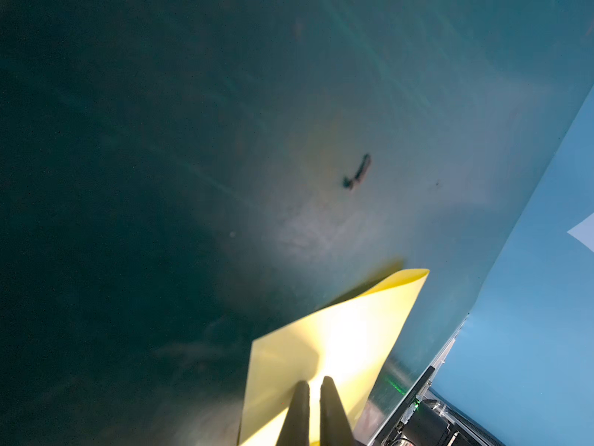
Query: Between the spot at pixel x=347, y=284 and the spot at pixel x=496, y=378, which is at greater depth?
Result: Farther: the spot at pixel x=496, y=378
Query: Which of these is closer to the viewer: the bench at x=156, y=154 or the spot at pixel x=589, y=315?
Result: Closer: the bench at x=156, y=154
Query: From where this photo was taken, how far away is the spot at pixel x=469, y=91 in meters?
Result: It's roughly 0.086 metres from the lens.
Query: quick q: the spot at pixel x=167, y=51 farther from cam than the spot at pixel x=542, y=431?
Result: no
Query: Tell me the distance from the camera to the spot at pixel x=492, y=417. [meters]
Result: Maybe 0.486 metres.
